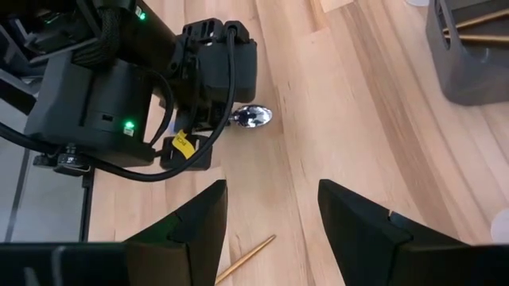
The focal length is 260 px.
gripper-frame vertical shift to the dark bin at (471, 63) = 4 centimetres up.
the dark bin left-right relation to gripper = Right.
remaining end effector advance to the dark bin = 13 centimetres.
